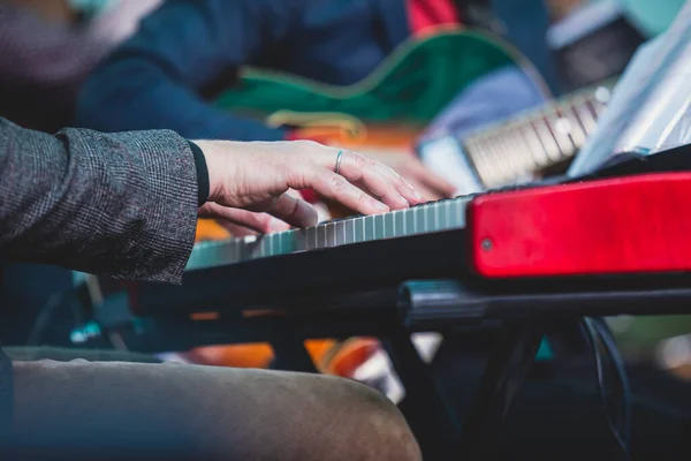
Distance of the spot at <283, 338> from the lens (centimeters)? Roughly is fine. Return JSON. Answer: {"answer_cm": 133}
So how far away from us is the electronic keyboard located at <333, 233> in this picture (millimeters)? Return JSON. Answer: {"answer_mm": 1006}
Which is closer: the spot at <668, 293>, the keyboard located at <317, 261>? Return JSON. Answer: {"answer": "spot at <668, 293>"}
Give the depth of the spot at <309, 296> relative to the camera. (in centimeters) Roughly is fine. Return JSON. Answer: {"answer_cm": 121}
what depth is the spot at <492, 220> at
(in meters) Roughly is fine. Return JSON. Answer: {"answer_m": 0.89}
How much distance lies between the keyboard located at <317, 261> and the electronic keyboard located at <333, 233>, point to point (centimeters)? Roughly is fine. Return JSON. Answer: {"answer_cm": 12}
